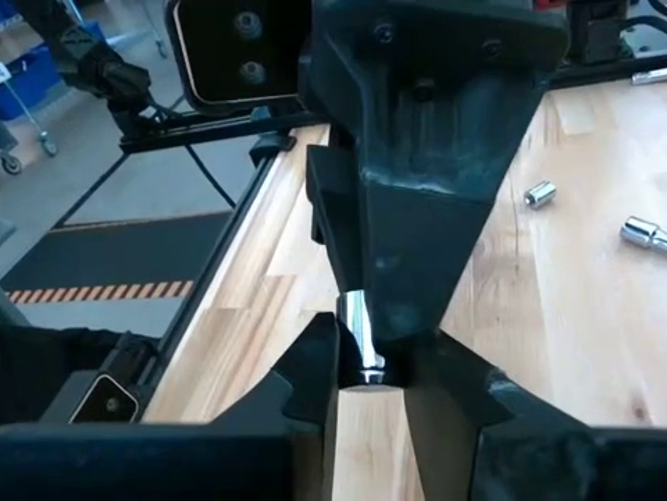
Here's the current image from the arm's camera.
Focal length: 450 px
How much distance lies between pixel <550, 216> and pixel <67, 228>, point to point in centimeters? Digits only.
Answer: 238.2
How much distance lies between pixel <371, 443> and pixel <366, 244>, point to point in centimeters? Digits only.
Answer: 19.8
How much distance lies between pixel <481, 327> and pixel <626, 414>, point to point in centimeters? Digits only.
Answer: 9.1
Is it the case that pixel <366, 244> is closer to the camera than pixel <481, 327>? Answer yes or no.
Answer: Yes
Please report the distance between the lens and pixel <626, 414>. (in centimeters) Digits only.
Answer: 23.6
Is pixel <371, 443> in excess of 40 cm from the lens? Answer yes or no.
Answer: No
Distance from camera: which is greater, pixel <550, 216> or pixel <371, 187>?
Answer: pixel <550, 216>
